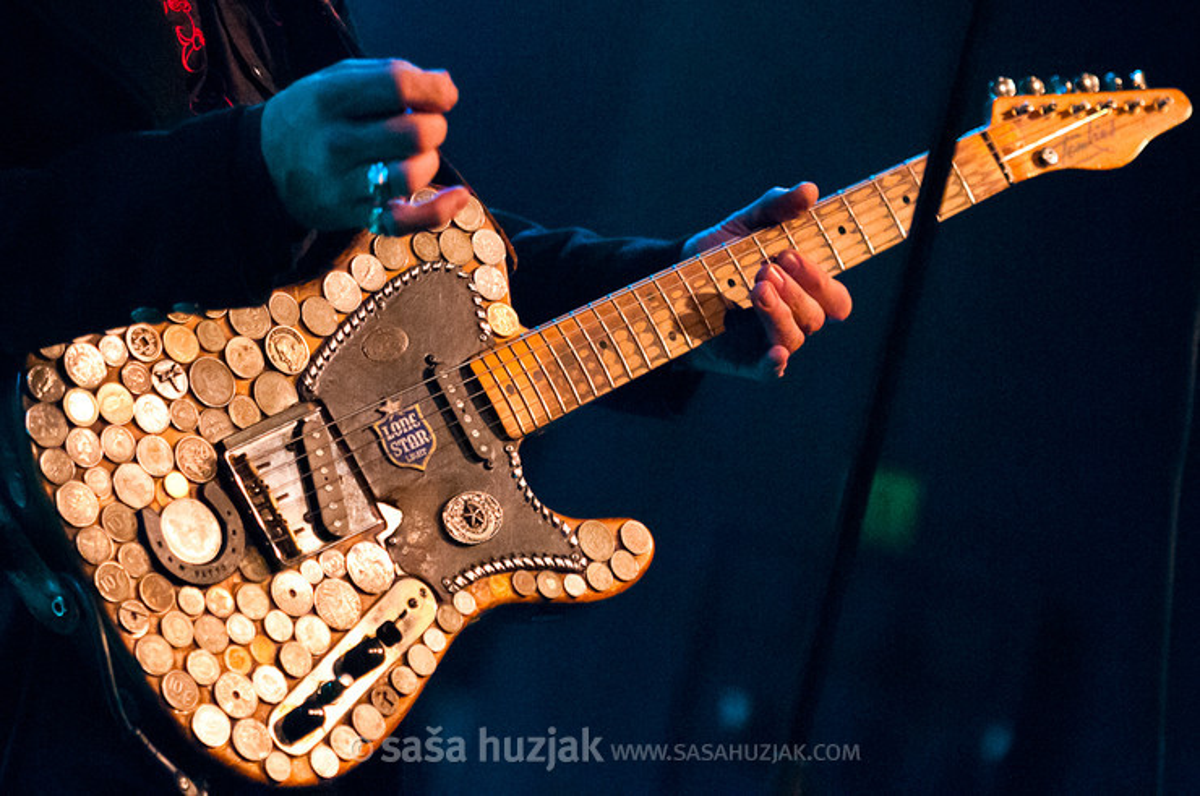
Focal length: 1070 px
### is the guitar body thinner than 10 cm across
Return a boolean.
false

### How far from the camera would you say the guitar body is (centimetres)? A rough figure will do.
66 cm

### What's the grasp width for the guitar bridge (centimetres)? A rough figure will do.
9 cm

